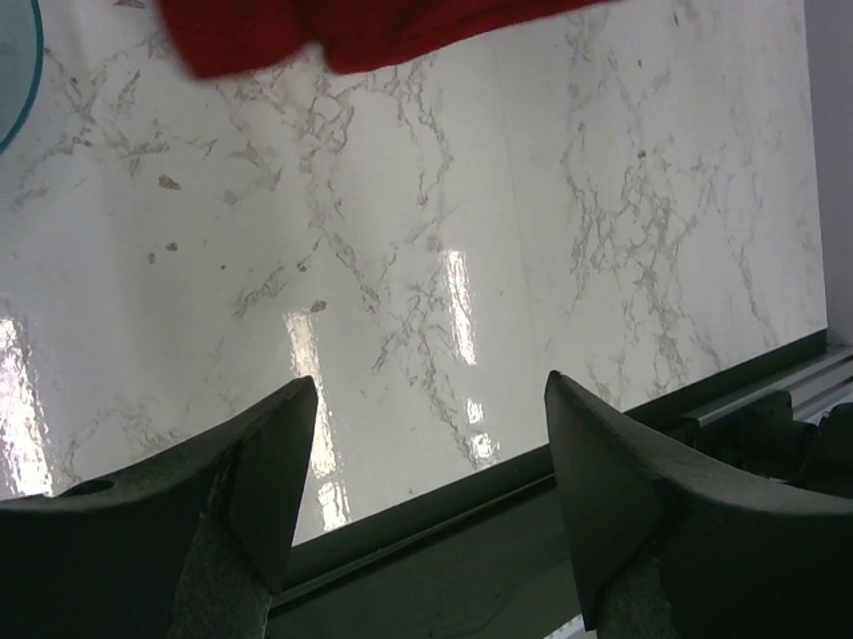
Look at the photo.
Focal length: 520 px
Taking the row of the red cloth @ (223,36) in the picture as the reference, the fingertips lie below it.
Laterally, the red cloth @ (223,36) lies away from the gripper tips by 11 centimetres left.
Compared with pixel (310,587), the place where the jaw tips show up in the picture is higher.
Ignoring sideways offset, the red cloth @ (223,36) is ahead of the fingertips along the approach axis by 22 centimetres.
